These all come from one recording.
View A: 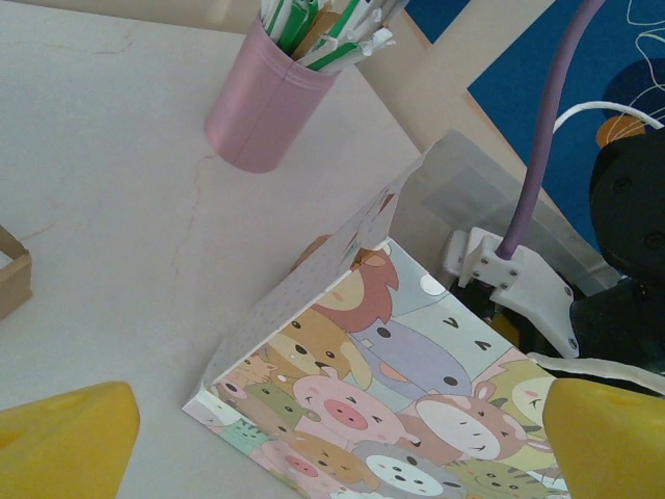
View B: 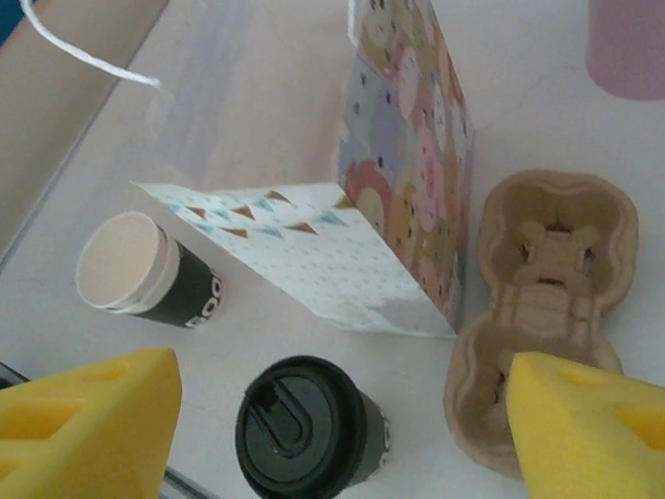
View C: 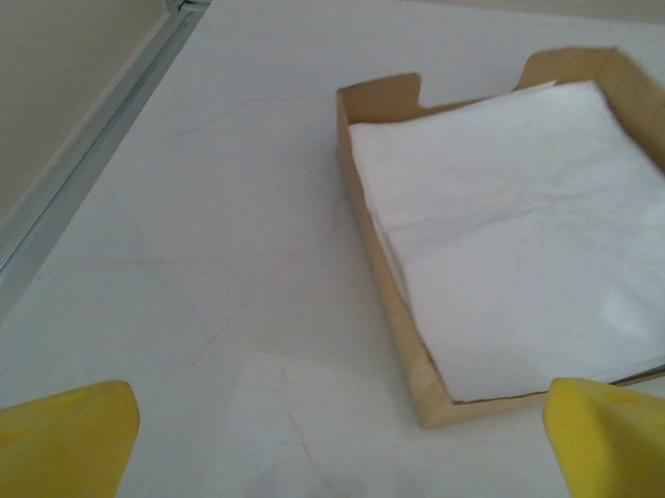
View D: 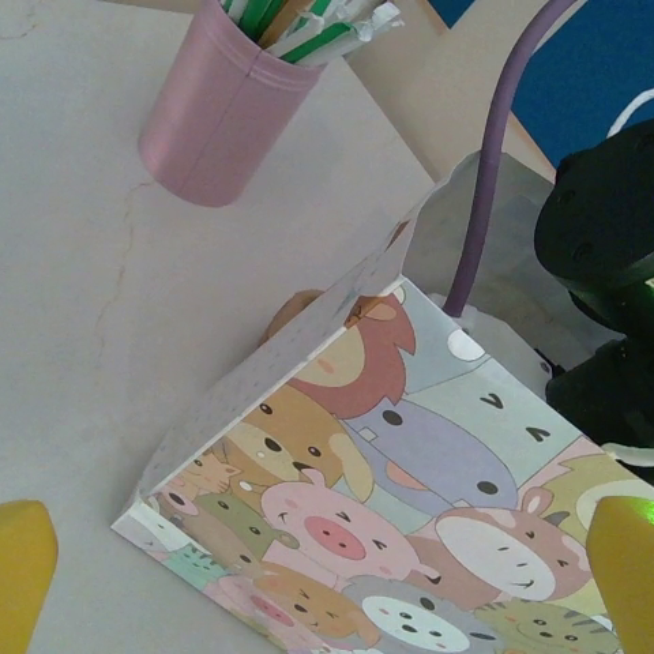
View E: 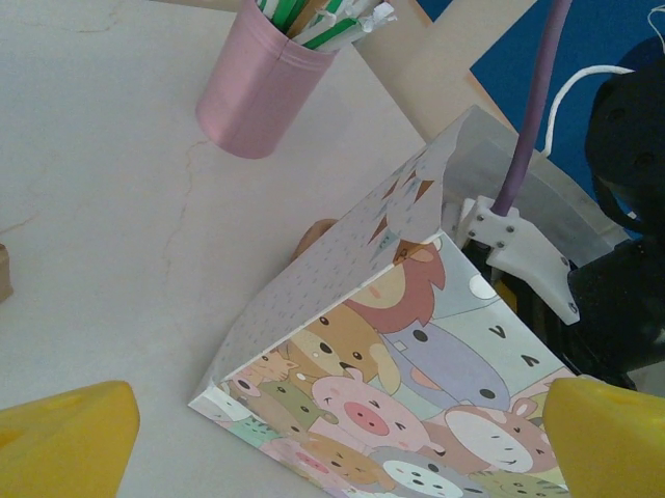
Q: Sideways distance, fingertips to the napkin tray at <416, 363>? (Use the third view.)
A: right: 36mm
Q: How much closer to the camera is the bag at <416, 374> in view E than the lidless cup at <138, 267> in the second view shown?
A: 234mm
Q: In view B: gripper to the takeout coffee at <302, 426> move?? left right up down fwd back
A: left: 24mm, then down: 185mm, then forward: 134mm
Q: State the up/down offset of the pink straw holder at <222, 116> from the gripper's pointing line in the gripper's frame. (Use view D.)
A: up: 40mm
